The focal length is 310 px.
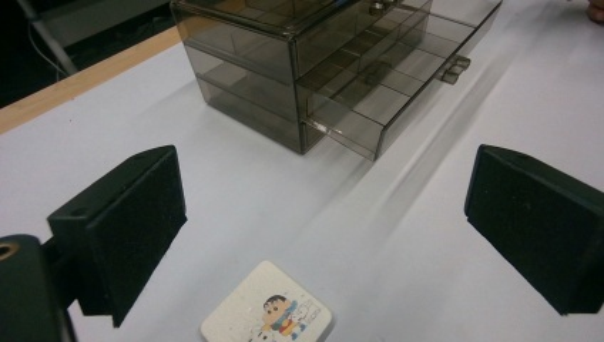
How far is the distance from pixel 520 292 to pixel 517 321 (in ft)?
0.058

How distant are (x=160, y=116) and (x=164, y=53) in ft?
0.455

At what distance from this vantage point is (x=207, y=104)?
0.331m

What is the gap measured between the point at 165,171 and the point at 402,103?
27.2cm

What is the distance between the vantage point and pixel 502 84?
0.315 meters

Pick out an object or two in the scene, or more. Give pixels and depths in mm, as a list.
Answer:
- cabinet [314, 64]: 225 mm

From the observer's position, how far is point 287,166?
10.45 inches

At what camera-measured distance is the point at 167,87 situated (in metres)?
0.359

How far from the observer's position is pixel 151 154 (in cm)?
8.4

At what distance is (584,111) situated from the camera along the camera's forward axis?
11.02 inches

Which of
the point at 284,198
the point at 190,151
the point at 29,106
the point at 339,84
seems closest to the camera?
the point at 284,198

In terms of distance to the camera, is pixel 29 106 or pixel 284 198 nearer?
pixel 284 198

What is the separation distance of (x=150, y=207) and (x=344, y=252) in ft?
0.516

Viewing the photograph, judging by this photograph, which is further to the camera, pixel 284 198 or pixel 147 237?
pixel 284 198

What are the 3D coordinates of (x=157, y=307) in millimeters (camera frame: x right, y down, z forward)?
(-92, 86, 196)

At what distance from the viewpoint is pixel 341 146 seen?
0.908ft

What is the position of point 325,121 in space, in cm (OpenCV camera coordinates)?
(1.8, -3.7, 23.3)

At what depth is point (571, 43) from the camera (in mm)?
354
